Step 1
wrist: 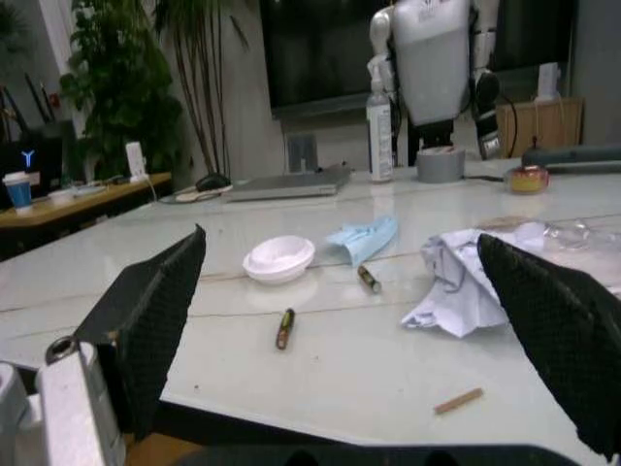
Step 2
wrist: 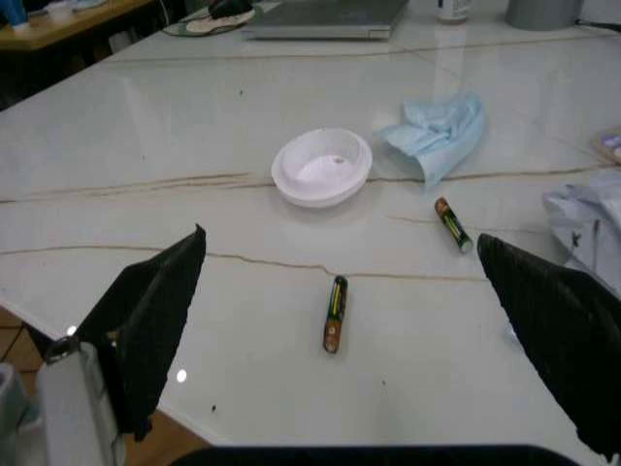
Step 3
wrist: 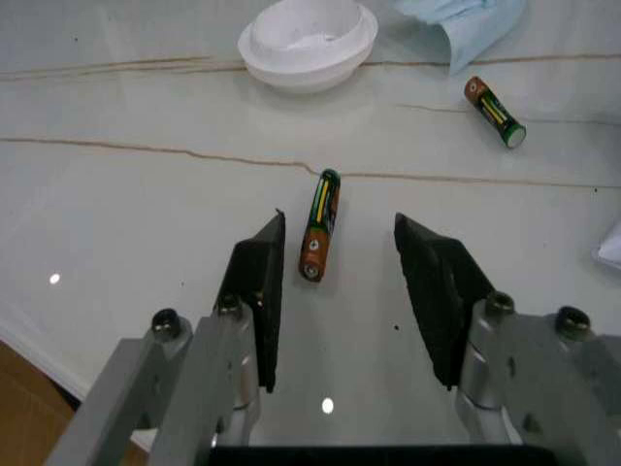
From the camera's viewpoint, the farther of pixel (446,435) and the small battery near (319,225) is the small battery near (319,225).
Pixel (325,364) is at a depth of 0.10 meters.
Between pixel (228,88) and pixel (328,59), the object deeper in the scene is pixel (228,88).
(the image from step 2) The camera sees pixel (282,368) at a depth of 0.19 meters.
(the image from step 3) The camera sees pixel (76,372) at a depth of 0.11 meters.
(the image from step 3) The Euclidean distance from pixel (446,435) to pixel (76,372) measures 0.13 meters.
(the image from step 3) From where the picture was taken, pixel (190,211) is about 0.15 meters away.
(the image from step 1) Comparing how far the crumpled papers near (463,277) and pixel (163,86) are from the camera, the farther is pixel (163,86).
